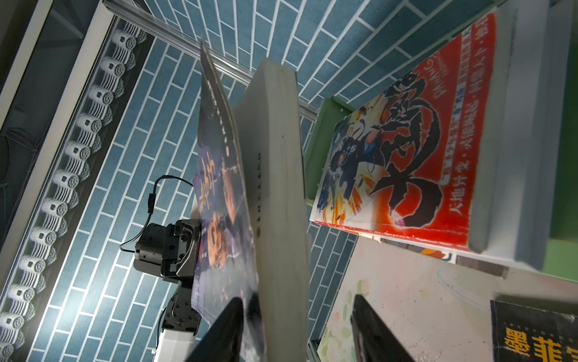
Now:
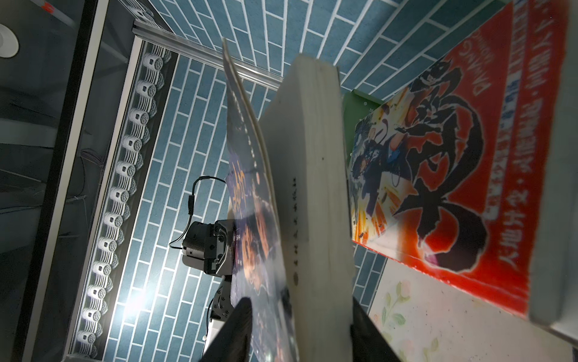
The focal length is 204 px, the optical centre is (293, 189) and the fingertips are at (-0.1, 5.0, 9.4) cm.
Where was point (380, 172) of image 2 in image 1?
[357, 162]
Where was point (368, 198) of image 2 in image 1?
[345, 185]
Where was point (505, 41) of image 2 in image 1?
[456, 61]
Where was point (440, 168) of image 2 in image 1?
[408, 153]
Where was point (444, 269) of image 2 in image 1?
[410, 227]
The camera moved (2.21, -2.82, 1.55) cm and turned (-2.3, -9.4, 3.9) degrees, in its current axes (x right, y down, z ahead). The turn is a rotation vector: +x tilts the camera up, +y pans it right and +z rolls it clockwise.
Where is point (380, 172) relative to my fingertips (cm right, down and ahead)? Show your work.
Match in image 1: (357, 162)
Lens distortion: small
Without the rotation = (357, 162) rotated by (2.3, 9.4, -3.9) degrees = (394, 146)
Shift in y = 146 - 172 = -26 px
Pixels from centre = 146 - 189 = -43 px
Depth = (focal length * move down - pixels from centre * move ahead) / shift = (204 * (-2.82) - (-43) * 1.55) / (-26) = (-575.28 - (-66.65)) / (-26) = -508.63 / (-26) = 19.6 cm
Right of the camera: about 8.4 cm
Down from the camera: about -1.5 cm
From the fingertips = (right, down, depth) - fingertips = (8.4, -1.5, 19.6) - (-0.1, 5.0, 9.4) = (8.5, -6.5, 10.2) cm
Between the fingers? no
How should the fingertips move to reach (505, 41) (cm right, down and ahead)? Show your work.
Match in image 1: (456, 61)
Lens distortion: small, but non-square pixels can throw off triangulation
Depth: about 11.0 cm
Right of the camera: about 11.5 cm
Down from the camera: about -7.5 cm
From the fingertips = (right, down, depth) - fingertips = (11.5, -7.5, 11.0) - (-0.1, 5.0, 9.4) = (11.6, -12.5, 1.6) cm
Between the fingers? no
